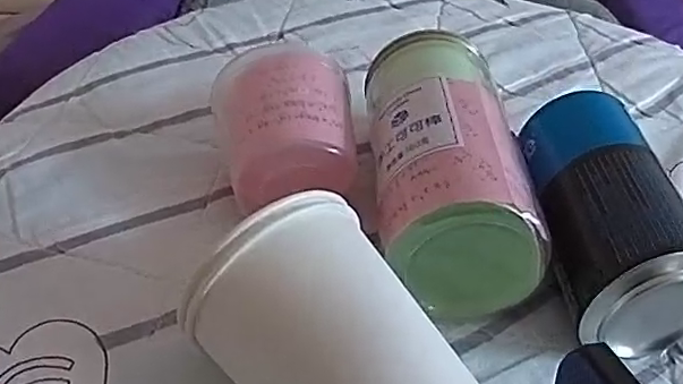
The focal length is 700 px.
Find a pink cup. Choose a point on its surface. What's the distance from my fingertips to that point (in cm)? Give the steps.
Where the fingertips would meet: pixel (258, 331), depth ≈ 13.1 cm
Pink cup: pixel (279, 101), depth ≈ 30.2 cm
Ahead = object depth - fingertip depth = 30.2 - 13.1 = 17.1 cm
Right of the fingertips ≈ 0.8 cm
Down from the fingertips ≈ -5.6 cm
Straight-line distance = sqrt(ahead^2 + right^2 + down^2) = sqrt(17.1^2 + 0.8^2 + (-5.6)^2) = 18.0 cm
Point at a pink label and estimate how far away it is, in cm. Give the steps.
Position in the image: (443, 142)
Opposite edges: (378, 168), (514, 139)
Size in the image = sqrt((514 - 378)^2 + (168 - 139)^2) = 139 px
Actual size ≈ 5.7 cm
Depth = focal length * actual size / size in the image = 700 * 5.7 / 139 = 28.7 cm
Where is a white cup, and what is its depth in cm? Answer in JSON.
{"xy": [291, 305], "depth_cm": 20.3}
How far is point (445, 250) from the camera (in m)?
0.25
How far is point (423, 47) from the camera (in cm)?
32.8
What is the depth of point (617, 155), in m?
0.26
